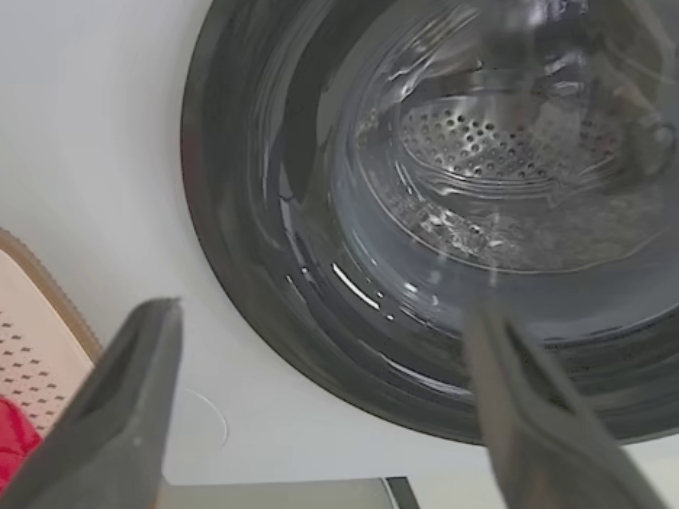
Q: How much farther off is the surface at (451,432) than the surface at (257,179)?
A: ~11.5 cm
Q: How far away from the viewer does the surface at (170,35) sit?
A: ~49.7 cm
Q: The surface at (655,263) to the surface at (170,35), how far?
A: ~41.0 cm
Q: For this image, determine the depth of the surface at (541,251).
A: ~59.5 cm
